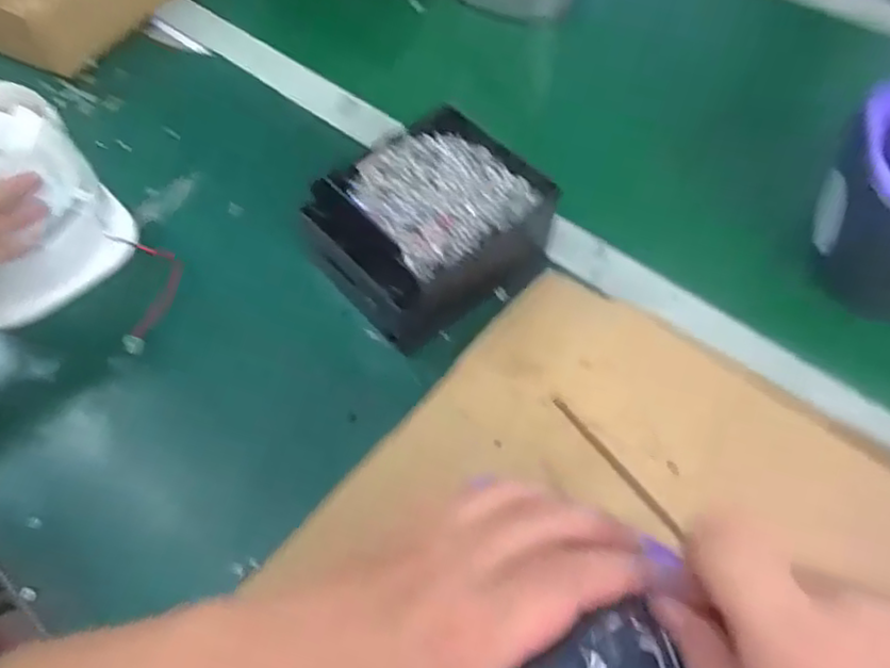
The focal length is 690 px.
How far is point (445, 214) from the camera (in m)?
0.458
